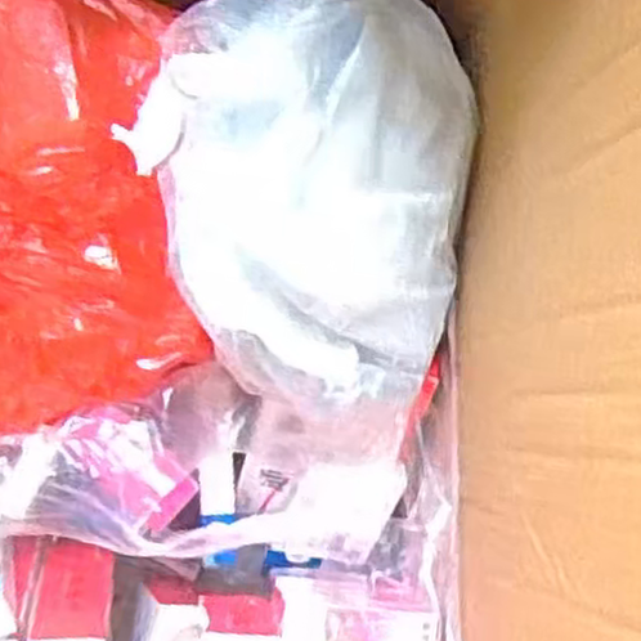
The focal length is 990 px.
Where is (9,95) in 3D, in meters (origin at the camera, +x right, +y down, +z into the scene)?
(-0.160, -0.116, 0.510)

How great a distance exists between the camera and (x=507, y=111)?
0.489 m

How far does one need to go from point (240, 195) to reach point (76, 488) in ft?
0.576

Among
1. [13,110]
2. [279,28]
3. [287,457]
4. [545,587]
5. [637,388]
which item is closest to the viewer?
[637,388]

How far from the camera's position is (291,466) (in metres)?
0.635

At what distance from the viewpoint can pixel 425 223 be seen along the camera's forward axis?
526 mm

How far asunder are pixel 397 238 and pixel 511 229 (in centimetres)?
6.6

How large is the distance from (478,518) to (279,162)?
0.200 metres

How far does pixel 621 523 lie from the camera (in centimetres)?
34.5

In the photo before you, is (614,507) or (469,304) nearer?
(614,507)

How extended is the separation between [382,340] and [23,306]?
0.187 metres

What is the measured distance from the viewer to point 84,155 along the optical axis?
510 mm

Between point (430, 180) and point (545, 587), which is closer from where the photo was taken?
point (545, 587)

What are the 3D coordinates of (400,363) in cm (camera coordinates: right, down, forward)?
(4.4, 2.4, 54.7)

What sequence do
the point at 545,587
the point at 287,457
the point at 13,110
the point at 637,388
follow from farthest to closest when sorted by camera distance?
the point at 287,457 → the point at 13,110 → the point at 545,587 → the point at 637,388

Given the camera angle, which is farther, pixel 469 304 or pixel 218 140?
pixel 469 304

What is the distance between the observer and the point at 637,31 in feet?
1.156

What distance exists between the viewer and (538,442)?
41.6 cm

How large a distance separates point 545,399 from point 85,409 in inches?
10.09

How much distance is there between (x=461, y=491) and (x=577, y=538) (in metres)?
0.157

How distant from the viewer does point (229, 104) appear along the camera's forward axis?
0.466 metres

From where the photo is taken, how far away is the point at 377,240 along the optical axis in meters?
0.512

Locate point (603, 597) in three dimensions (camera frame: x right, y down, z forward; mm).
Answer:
(100, 97, 353)
